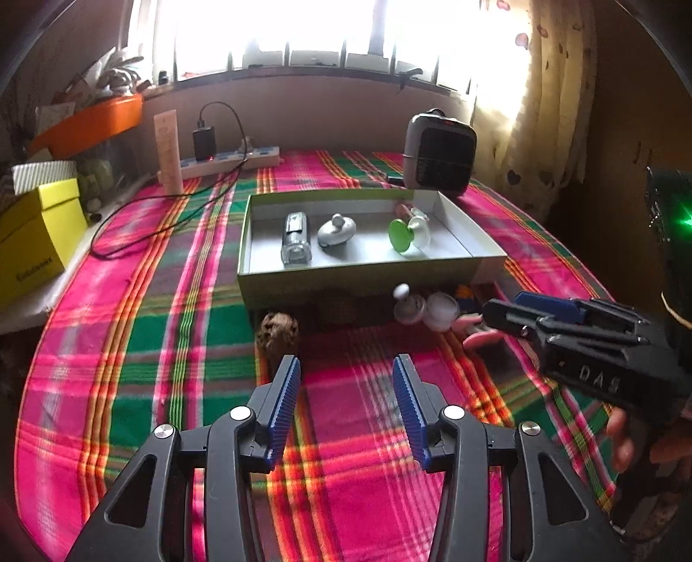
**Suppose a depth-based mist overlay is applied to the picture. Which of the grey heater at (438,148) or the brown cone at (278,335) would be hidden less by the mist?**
the brown cone

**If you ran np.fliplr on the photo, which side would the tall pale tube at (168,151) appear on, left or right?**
right

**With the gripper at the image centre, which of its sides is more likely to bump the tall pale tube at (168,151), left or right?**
left

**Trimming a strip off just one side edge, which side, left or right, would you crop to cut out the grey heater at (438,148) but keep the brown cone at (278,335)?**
right

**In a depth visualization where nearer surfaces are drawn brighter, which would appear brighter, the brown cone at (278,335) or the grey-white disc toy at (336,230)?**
the brown cone

